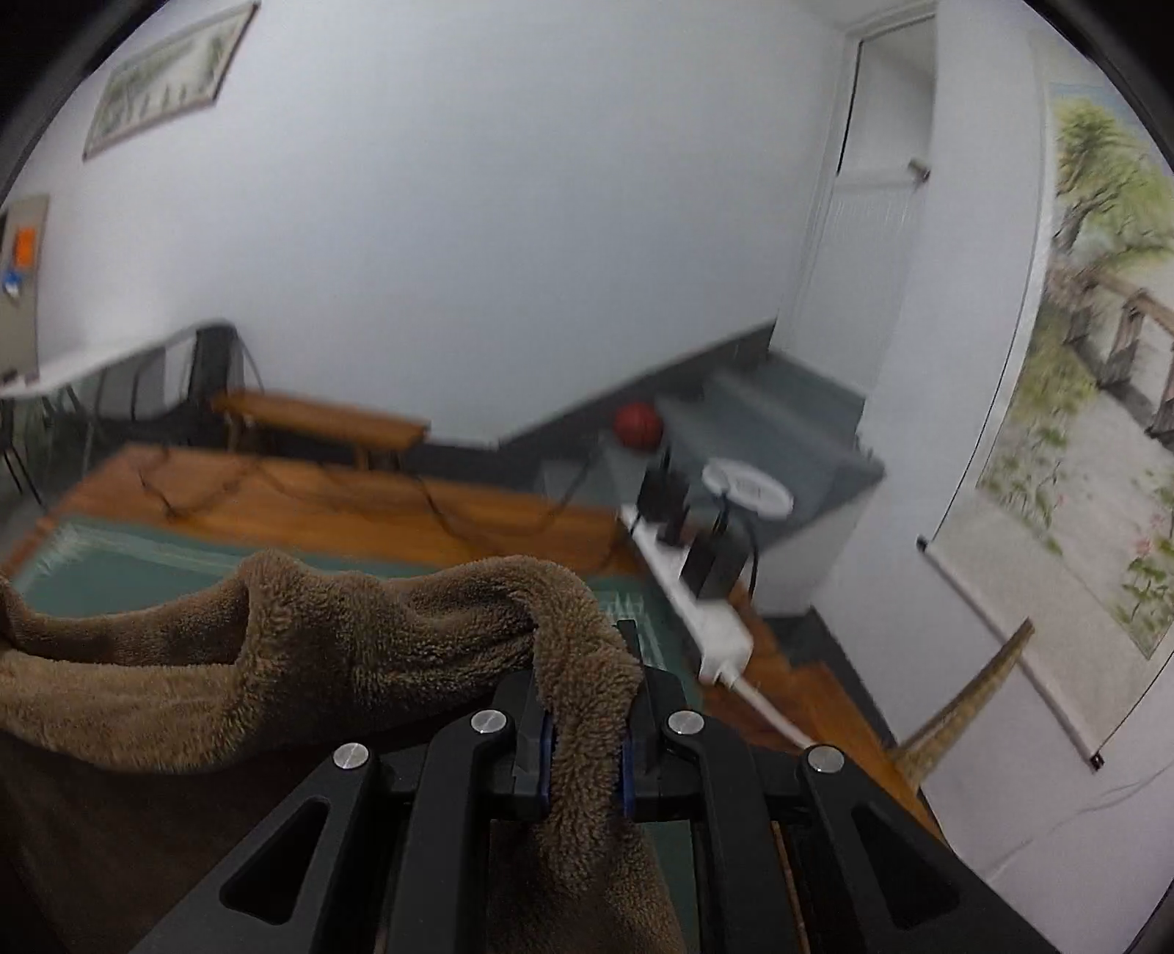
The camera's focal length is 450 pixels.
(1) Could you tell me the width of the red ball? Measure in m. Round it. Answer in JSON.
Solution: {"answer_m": 0.2}
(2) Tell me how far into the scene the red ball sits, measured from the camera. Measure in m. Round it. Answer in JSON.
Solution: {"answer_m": 1.8}
